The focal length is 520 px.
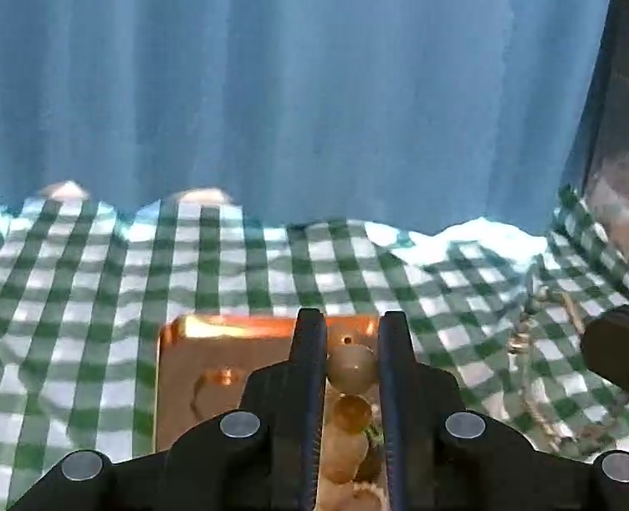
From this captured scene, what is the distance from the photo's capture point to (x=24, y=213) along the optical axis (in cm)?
64.6

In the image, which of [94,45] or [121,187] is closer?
[94,45]

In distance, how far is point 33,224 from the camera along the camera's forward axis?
0.632 m

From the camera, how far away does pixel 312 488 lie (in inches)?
2.99

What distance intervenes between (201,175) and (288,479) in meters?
0.667

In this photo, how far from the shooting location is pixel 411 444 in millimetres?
80

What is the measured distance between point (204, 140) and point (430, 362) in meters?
0.410

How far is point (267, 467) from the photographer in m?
0.080

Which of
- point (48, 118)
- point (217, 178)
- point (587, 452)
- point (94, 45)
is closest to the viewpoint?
point (587, 452)

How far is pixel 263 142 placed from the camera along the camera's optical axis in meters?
0.627

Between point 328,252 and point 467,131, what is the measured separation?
0.787ft

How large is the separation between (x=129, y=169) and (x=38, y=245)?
0.518 ft

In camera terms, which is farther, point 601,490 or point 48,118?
point 48,118

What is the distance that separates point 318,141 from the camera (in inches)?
24.74

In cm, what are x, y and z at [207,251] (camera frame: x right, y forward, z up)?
(-13.6, 64.4, 0.4)

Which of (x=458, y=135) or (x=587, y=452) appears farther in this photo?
(x=458, y=135)

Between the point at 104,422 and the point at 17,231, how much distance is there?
346 mm

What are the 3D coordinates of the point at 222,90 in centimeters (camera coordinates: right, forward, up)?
(-12.2, 63.6, 21.1)

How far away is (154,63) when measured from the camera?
57.2cm

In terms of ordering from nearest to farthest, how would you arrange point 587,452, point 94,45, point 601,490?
point 601,490 < point 587,452 < point 94,45

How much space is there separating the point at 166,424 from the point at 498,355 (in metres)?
0.345

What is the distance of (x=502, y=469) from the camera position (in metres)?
0.071

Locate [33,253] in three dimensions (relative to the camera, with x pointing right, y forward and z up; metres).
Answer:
(-0.353, 0.580, -0.008)
